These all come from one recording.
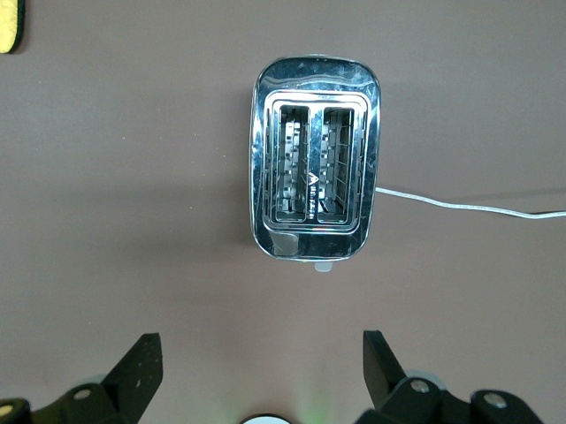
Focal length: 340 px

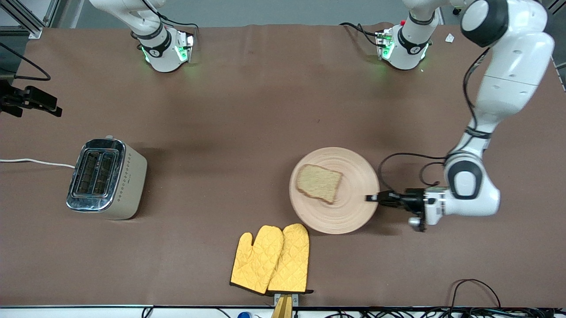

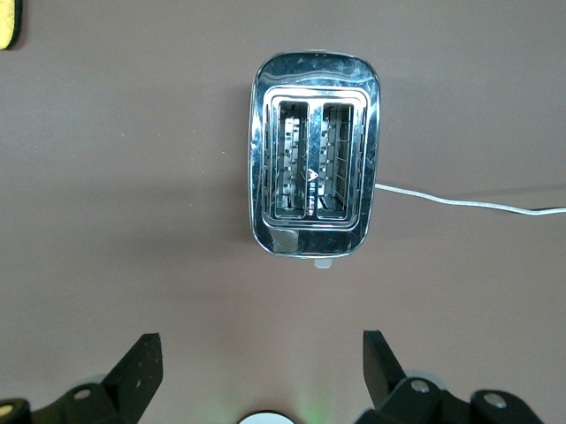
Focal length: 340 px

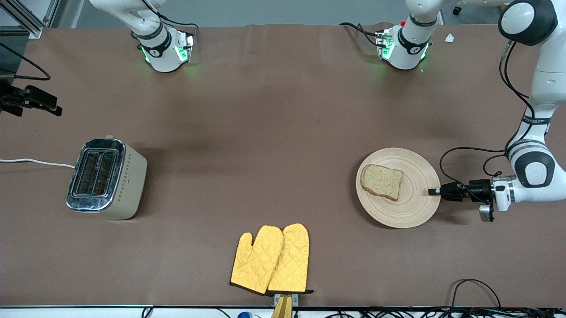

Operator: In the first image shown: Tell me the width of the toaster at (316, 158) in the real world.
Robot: 15.5 cm
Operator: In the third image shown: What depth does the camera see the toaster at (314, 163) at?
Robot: 41.1 cm
